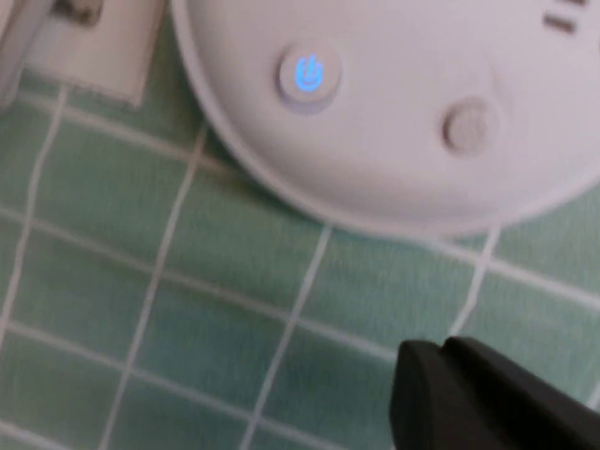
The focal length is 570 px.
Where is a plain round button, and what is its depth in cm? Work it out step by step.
Location: (465, 127)
Edge pixels: (444, 126), (499, 126)
Apparent size = 499 - 444 = 55 px
True size ≈ 1.3 cm
Depth = focal length * true size / apparent size = 570 * 1.3 / 55 = 13.5 cm
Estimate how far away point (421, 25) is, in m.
0.14
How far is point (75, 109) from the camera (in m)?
0.18
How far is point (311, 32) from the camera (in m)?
0.14
